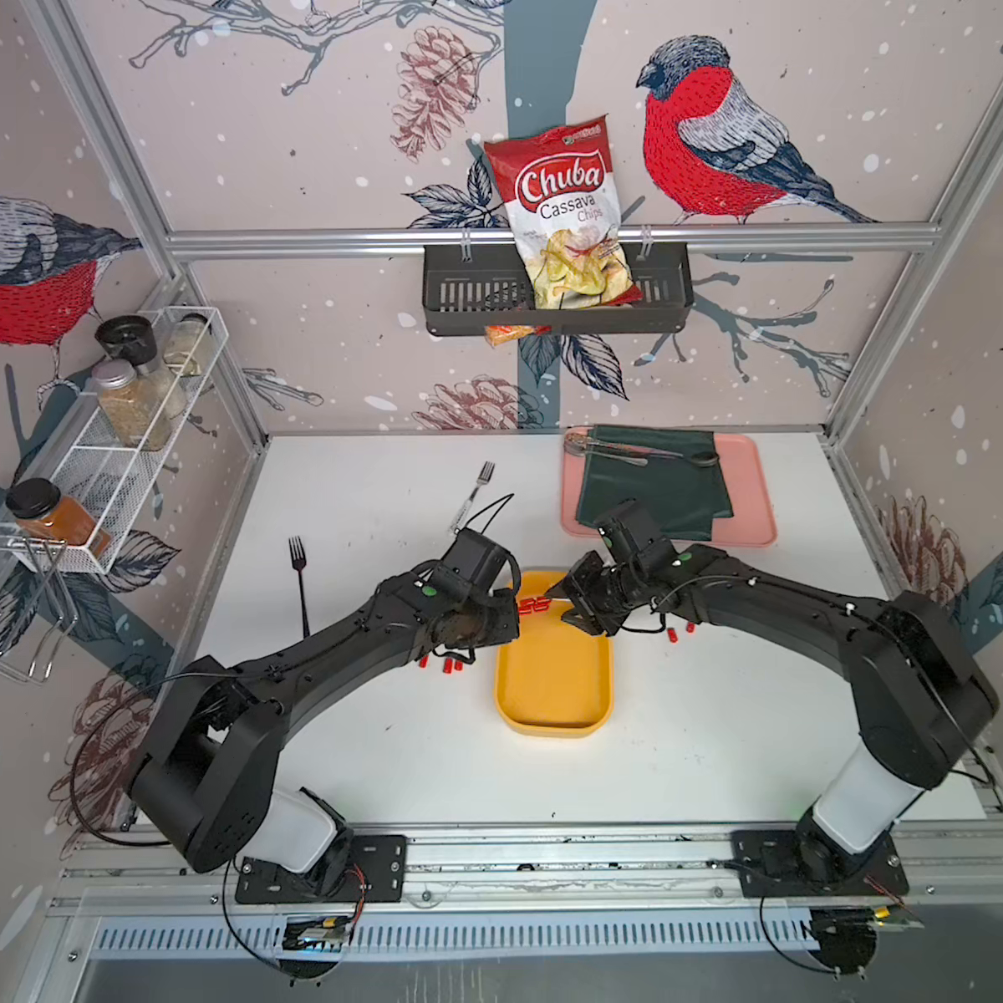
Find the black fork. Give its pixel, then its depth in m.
(296, 545), 1.051 m
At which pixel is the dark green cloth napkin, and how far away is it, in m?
(628, 474), 1.168 m
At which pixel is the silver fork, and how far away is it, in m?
(486, 476), 1.158 m
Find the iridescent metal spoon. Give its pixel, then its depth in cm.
(581, 445), 120.5 cm
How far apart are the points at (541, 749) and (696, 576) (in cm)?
37.4
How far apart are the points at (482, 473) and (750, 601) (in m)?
0.664
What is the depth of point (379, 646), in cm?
54.7
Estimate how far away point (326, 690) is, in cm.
49.4
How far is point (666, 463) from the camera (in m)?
1.177
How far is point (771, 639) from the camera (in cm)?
57.5
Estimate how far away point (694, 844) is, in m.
0.777
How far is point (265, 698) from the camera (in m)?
0.455
